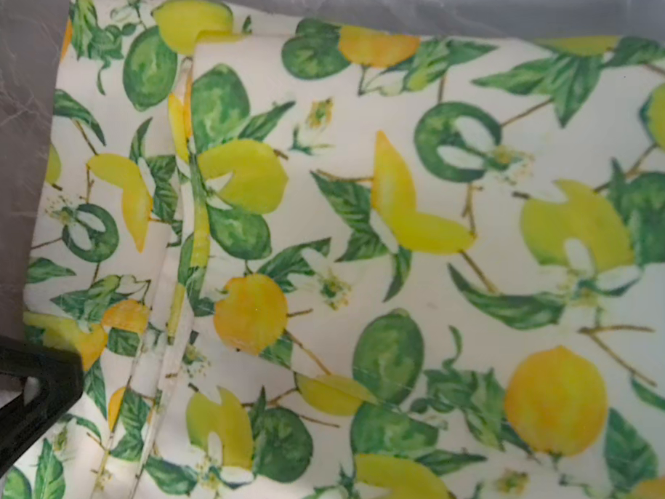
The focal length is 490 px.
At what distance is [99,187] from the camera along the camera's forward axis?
0.161 metres

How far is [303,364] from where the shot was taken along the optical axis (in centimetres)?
14.8

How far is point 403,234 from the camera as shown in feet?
0.488

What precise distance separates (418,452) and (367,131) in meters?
0.085

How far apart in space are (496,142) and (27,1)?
0.573 ft

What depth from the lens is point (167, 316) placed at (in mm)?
158

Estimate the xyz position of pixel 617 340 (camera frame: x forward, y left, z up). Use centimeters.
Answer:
(14.7, -6.9, -2.2)

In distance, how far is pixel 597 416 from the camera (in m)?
0.146

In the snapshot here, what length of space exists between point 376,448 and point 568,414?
4.9cm

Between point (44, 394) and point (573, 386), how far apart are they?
152 mm

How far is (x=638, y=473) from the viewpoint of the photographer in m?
0.146

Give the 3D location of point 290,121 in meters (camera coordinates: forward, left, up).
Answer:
(0.146, 0.014, 0.035)

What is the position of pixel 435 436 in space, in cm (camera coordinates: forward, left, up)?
(14.6, -2.6, -4.9)

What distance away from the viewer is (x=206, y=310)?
0.152 m

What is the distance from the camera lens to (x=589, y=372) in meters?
0.146

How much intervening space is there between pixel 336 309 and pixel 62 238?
0.326 feet

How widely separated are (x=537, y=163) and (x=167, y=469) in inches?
5.28

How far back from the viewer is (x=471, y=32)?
0.611 feet
